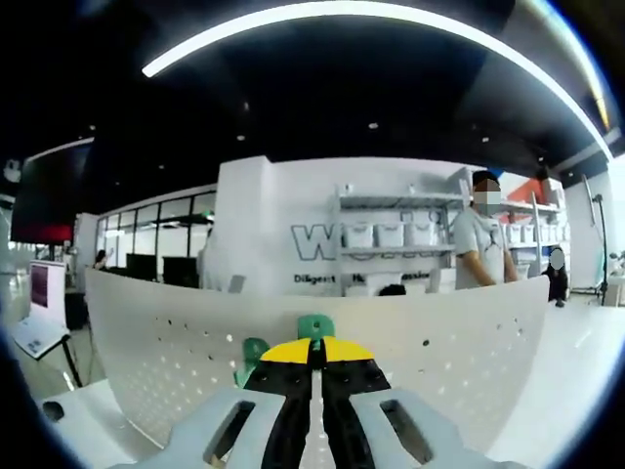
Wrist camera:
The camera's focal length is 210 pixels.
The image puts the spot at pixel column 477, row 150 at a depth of 2.13 m.
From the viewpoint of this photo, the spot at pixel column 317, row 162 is 2.78 m away.
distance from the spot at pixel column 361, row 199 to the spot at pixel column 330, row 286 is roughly 1.14 m
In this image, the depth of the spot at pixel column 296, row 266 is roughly 2.67 m.
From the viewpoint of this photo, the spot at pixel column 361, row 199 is 2.15 m away.
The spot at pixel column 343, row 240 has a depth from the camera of 2.03 m.
